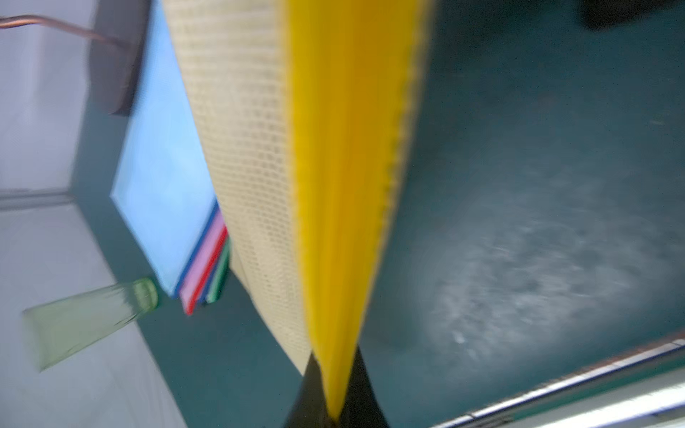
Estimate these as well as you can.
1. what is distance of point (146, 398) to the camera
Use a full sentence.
Point (146, 398) lies at roughly 0.475 m from the camera.
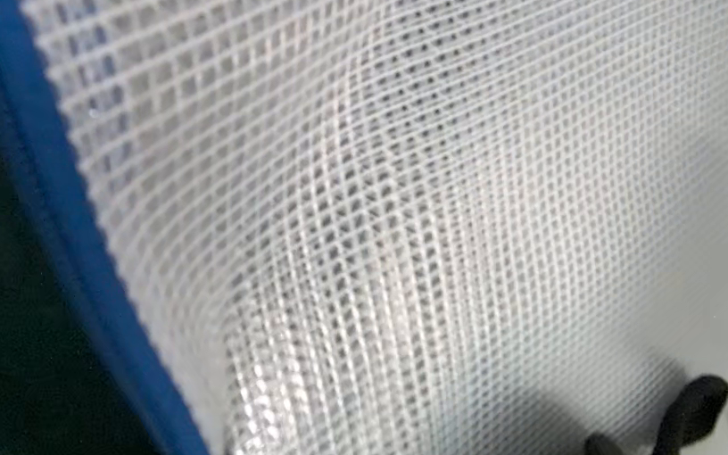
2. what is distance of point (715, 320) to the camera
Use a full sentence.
Point (715, 320) lies at roughly 0.207 m from the camera.
